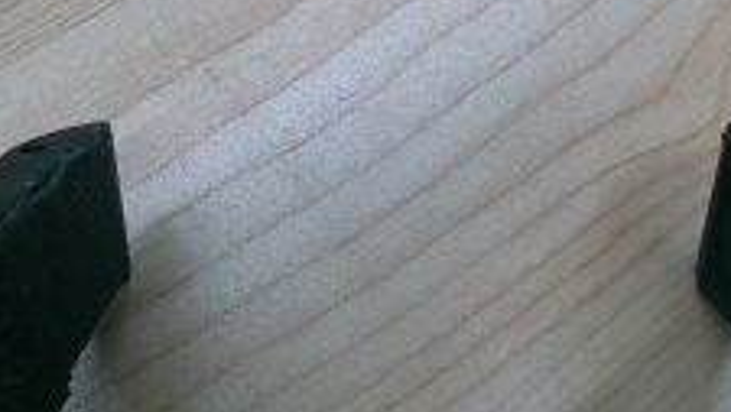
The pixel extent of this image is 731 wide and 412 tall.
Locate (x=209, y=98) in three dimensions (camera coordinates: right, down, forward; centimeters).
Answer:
(-2.4, -1.7, 10.9)

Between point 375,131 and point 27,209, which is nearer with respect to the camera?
point 27,209

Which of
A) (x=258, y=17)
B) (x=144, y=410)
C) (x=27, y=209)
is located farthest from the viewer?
(x=258, y=17)

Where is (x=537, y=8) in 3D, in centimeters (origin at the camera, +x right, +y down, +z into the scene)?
(2.9, -3.3, 11.6)

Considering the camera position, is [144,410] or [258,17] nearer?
[144,410]

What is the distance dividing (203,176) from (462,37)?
1.86 inches

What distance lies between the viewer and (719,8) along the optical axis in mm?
117

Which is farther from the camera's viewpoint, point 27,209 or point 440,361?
point 440,361

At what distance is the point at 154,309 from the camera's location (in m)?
0.10

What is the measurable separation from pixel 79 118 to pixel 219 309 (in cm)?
3.8

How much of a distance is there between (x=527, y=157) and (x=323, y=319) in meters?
0.04

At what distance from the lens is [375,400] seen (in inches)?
3.67

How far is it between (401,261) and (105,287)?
0.04 metres

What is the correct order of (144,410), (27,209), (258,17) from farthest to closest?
1. (258,17)
2. (144,410)
3. (27,209)

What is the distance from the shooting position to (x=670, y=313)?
0.10m

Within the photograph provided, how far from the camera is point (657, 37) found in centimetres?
11.5

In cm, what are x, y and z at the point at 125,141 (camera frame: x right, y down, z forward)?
(-3.7, -1.0, 10.6)

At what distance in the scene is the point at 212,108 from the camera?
109 mm

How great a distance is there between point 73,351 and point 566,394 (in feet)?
0.20

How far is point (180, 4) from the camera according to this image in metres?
0.12

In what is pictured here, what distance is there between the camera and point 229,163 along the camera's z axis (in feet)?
0.34

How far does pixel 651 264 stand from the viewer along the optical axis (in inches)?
3.95

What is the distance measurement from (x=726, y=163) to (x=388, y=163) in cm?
4.5
